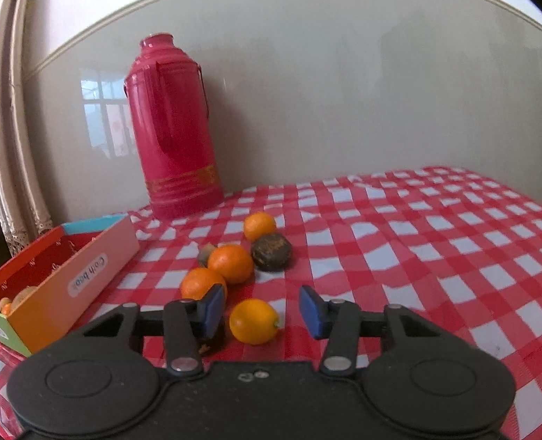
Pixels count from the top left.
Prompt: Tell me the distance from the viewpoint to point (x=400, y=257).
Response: 0.226 metres

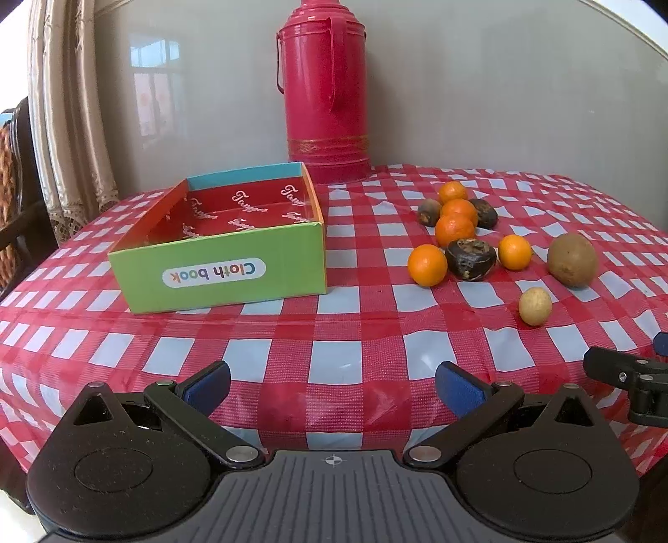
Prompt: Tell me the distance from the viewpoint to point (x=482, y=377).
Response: 0.159 metres

